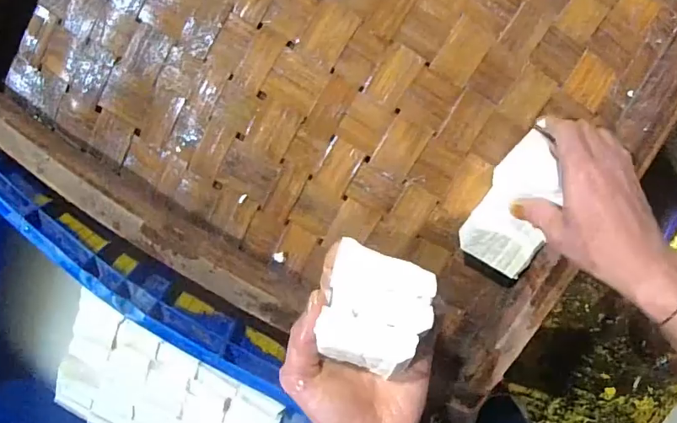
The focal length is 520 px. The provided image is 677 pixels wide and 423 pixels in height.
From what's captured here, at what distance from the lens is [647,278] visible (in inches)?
11.07

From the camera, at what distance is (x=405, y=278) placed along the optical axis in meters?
0.31

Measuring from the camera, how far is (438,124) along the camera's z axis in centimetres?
41.2

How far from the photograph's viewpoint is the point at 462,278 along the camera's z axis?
456 mm

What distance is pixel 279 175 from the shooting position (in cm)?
43.7

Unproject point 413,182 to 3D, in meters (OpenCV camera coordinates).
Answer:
(0.063, -0.024, 0.430)

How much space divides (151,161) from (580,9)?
393 mm

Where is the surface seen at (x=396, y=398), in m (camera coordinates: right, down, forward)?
(0.034, 0.125, 0.334)

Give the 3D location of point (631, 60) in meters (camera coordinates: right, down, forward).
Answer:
(0.252, -0.137, 0.393)

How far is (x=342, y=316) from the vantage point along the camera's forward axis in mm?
307

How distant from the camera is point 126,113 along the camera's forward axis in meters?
0.43

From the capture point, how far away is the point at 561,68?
0.40 meters

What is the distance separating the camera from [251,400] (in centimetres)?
62.3
